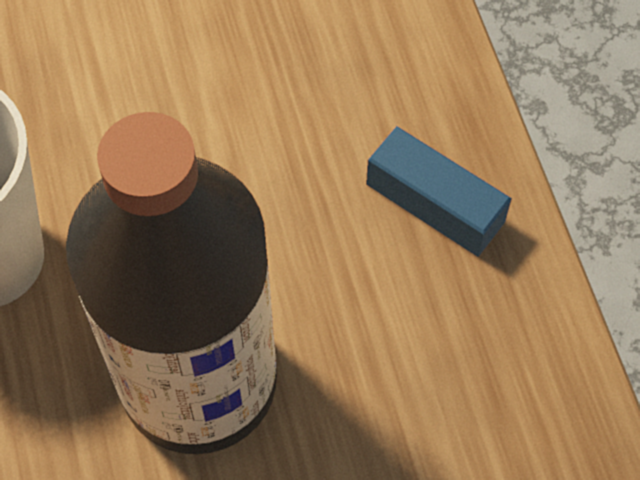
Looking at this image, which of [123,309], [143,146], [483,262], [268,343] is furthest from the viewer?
[483,262]

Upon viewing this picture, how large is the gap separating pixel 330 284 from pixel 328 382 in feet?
0.157

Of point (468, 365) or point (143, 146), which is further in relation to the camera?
point (468, 365)

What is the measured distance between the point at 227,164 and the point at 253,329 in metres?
0.165

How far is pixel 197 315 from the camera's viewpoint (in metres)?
0.436

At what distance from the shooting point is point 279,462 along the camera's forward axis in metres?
0.559

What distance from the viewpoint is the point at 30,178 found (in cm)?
53.5

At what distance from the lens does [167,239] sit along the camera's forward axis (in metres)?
0.417

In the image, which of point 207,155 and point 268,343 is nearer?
point 268,343

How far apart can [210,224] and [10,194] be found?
0.122 m

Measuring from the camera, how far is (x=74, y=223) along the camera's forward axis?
0.449 meters

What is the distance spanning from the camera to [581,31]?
5.922 feet

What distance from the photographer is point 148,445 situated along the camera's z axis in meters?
0.562

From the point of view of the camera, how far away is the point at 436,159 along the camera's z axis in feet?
1.957

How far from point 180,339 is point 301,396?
0.138 meters

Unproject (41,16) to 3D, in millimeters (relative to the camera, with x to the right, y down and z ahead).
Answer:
(-142, -114, 664)

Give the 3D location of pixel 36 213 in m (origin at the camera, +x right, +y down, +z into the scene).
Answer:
(-0.123, -0.012, 0.563)

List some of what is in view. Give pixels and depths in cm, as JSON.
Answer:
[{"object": "block", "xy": [437, 191], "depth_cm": 58.9}]
